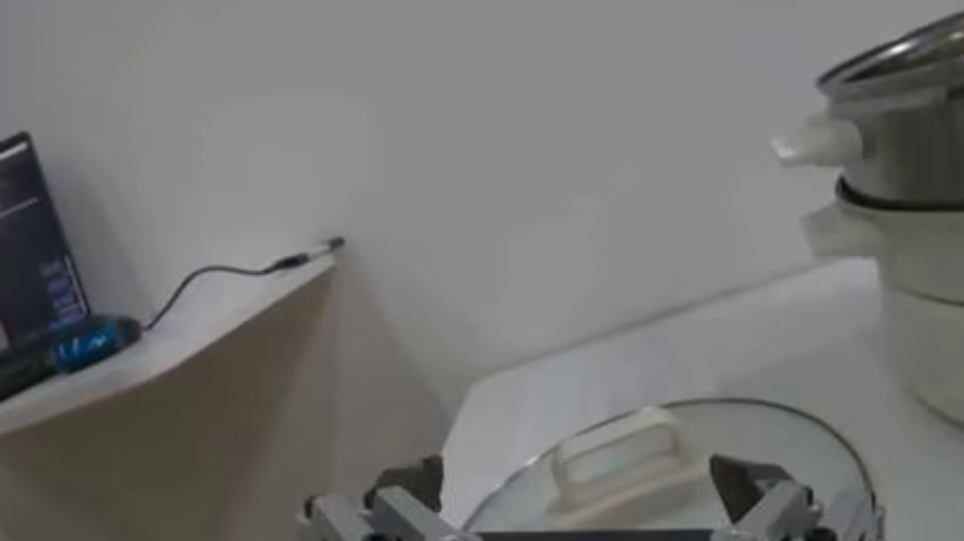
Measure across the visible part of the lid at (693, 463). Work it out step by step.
Physical size ≈ 25.4 cm
Edges: (524, 466), (860, 461)
Size in the image = √((860 − 524)² + (466 − 461)²) = 336 px
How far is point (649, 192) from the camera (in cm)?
73.5
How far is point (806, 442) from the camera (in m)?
0.45
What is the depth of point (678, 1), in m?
0.67
